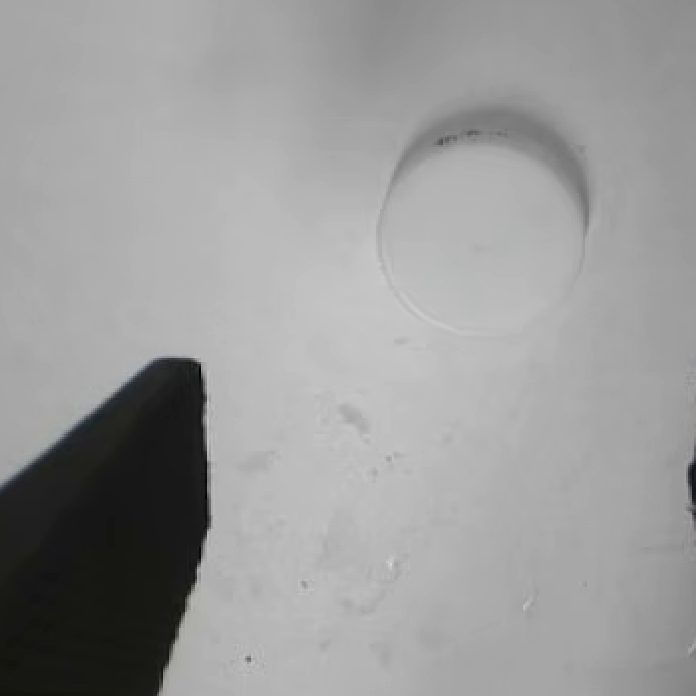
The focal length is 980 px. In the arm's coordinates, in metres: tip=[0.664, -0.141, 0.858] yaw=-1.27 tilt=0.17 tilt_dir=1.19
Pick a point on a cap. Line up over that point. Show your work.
Cap: pixel (483, 230)
Spot straight below the gripper: (498, 225)
Error right in the image ≈ -0.003 m
Error up in the image ≈ -0.001 m
Image right, in the arm's axes = (cos(yaw), sin(yaw)) = (cos(-1.27), sin(-1.27)) = (0.296, -0.955)
Image up, in the arm's axes = (-sin(yaw), cos(yaw)) = (0.955, 0.296)
Move = error right · image right + error up · image up = -0.003 · (0.296, -0.955) + (-0.001) · (0.955, 0.296) = (-0.002, 0.003) m
New position = tip + move = (0.664, -0.141) + (-0.002, 0.003) = (0.662, -0.138) m
Length of the move = √((-0.002)² + 0.003²) = 0.004 m
Lined up before moving (within 0.02 m)? 0.004 < 0.02, so yes
